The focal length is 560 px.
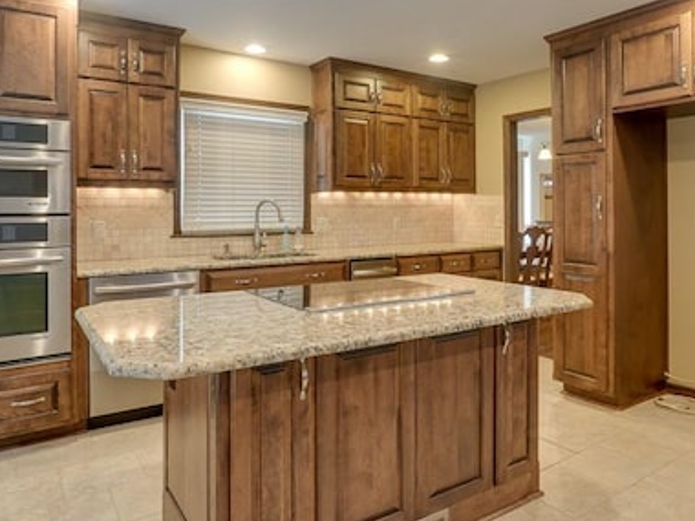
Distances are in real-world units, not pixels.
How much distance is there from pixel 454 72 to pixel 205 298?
349cm

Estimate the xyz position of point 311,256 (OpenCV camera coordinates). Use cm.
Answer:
(-26, -4, 423)

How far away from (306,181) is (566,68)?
2278 millimetres

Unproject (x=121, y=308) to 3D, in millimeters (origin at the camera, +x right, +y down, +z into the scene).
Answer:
(-845, 169, 2182)

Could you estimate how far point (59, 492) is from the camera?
9.03ft

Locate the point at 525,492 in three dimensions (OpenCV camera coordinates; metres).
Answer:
(0.79, 1.01, 2.51)

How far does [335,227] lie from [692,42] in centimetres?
306

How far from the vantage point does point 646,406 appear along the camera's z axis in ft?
12.0

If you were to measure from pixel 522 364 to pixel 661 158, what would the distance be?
2292 millimetres

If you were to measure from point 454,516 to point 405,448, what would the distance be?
424 mm

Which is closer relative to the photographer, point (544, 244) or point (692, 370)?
point (692, 370)

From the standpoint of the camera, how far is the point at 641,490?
2.59 meters

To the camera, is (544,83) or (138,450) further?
(544,83)

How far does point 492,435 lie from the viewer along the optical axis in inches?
92.7

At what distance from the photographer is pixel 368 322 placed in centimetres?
185

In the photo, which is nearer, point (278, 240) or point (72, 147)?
point (72, 147)

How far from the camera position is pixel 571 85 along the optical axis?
11.9 feet

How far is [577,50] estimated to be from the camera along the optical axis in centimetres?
357

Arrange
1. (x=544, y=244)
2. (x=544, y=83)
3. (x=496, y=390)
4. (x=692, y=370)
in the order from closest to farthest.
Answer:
(x=496, y=390), (x=692, y=370), (x=544, y=83), (x=544, y=244)

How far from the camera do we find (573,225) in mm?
3710

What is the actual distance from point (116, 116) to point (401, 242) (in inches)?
111

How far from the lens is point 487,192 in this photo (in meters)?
5.34

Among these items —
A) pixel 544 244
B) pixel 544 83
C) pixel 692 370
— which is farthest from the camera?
pixel 544 244
